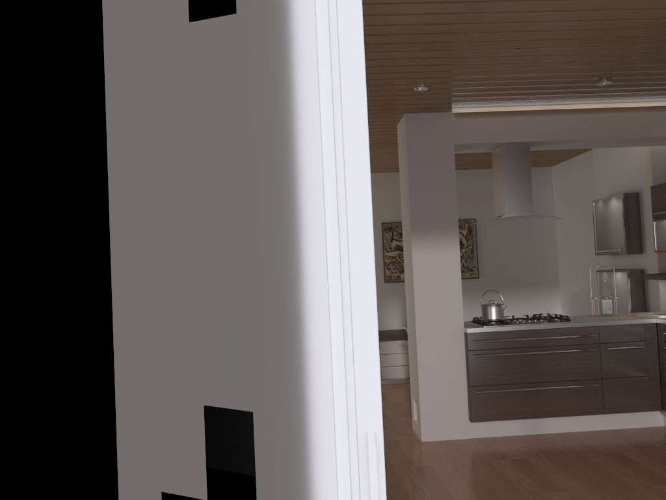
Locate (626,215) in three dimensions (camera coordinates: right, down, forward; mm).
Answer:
(2857, -338, 5611)

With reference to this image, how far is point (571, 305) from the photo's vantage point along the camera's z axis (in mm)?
7480

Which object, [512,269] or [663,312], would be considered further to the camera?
[512,269]

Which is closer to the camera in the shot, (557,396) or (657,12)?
(657,12)

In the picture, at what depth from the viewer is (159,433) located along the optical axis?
1232mm

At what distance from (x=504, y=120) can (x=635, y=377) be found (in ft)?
7.78

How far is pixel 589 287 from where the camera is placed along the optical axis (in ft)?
22.9

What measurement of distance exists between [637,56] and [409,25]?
1.67m

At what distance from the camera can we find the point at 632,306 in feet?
18.3

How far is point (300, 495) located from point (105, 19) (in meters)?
1.12

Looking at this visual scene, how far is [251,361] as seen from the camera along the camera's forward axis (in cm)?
125

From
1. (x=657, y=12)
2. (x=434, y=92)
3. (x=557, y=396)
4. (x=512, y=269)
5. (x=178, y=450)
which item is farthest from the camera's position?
(x=512, y=269)

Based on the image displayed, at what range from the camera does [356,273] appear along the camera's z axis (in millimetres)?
1297

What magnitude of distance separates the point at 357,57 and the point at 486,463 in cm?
358

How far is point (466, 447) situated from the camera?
4498 millimetres

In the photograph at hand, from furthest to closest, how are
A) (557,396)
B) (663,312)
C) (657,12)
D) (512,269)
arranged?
(512,269) → (663,312) → (557,396) → (657,12)

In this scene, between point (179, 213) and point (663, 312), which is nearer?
point (179, 213)

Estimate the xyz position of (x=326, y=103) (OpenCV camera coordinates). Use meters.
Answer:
(-0.01, -0.32, 1.28)

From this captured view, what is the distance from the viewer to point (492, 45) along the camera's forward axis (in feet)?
11.1

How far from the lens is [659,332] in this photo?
473cm

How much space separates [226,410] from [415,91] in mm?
3423

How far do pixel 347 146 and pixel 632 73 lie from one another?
3.56m

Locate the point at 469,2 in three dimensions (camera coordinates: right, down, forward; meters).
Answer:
(0.67, -1.21, 2.82)
